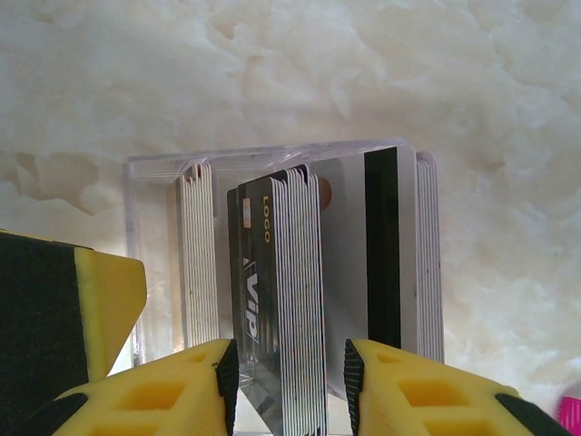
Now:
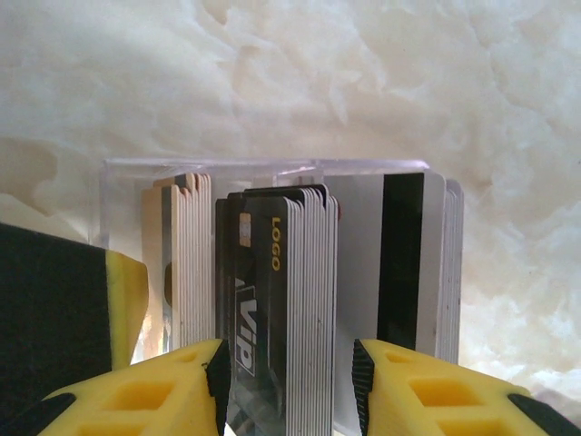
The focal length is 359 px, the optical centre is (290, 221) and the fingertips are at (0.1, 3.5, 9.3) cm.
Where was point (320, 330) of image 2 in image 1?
[308, 294]
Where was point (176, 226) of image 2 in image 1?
[184, 212]
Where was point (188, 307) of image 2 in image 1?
[199, 287]
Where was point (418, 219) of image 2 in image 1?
[395, 191]
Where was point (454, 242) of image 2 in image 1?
[429, 211]
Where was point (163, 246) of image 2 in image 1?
[178, 234]
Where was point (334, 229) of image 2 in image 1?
[316, 203]
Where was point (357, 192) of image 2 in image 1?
[342, 172]
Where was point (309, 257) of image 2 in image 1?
[294, 229]
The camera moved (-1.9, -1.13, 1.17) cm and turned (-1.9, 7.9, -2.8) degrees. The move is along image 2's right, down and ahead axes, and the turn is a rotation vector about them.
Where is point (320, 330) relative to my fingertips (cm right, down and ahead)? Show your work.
Same point in image 1: (308, 294)
Lens distortion: small
Without the rotation = (308, 294) rotated by (1.9, -7.9, 2.8) degrees = (255, 281)
Shift in x = 255 − 320 = -65 px
Pixels from centre = 255 − 290 = -35 px
Depth = (focal length × move right − pixels from centre × move ahead) / shift = (359 × (-1.9) − (-35) × 1.17) / (-65) = (-682.1 − (-40.95)) / (-65) = -641.15 / (-65) = 9.9 cm
Right of the camera = (x − centre x) × depth / focal length = (320 − 290) × 9.9 / 359 = 0.8 cm
Down from the camera = (y − centre y) × depth / focal length = (330 − 221) × 9.9 / 359 = 3.0 cm
Offset = (right, down, depth) − fingertips = (0.8, 3.0, 9.9) − (0.1, 3.5, 9.3) = (0.7, -0.5, 0.6) cm
Would closing now pinch that exact spot? maybe
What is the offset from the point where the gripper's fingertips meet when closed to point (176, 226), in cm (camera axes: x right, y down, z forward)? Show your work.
Same point in image 1: (184, 212)
Lens distortion: small
Without the rotation = (184, 212) rotated by (1.9, -7.9, 2.8) degrees = (128, 193)
Shift in x = 128 − 176 = -48 px
Pixels from centre = 128 − 290 = -162 px
Depth = (focal length × move right − pixels from centre × move ahead) / shift = (359 × (-1.9) − (-162) × 1.17) / (-48) = (-682.1 − (-189.54)) / (-48) = -492.56 / (-48) = 10.3 cm
Right of the camera = (x − centre x) × depth / focal length = (176 − 290) × 10.3 / 359 = -3.3 cm
Down from the camera = (y − centre y) × depth / focal length = (226 − 221) × 10.3 / 359 = 0.1 cm
Offset = (right, down, depth) − fingertips = (-3.3, 0.1, 10.3) − (0.1, 3.5, 9.3) = (-3.4, -3.4, 1.0) cm
Would closing now pinch that exact spot? no
